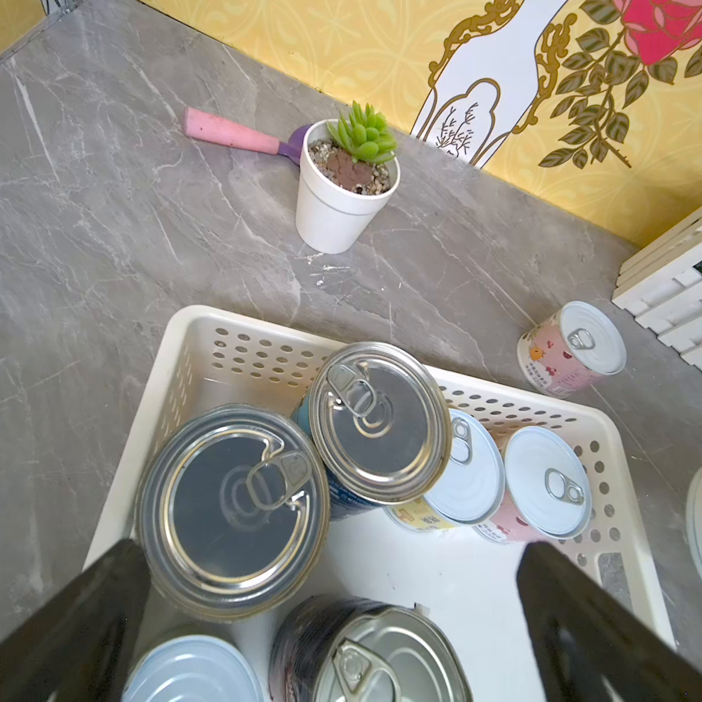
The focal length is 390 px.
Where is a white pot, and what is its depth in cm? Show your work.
Pixel: (337, 213)
Edge pixels: (301, 168), (373, 215)
Size in pixels = √((373 - 301)² + (215 - 168)²) = 86 px
Physical size ≈ 7.4 cm
Depth = focal length × physical size / size in pixels = 390 × 7.4 / 86 = 33.6 cm
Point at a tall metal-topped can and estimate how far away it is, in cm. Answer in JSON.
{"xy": [372, 410], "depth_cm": 21.9}
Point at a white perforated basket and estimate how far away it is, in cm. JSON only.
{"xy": [227, 357], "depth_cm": 28.0}
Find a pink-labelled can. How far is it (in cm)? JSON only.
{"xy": [571, 349], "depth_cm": 36.7}
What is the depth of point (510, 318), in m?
0.450
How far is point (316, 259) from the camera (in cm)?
40.2
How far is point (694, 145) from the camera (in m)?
0.513
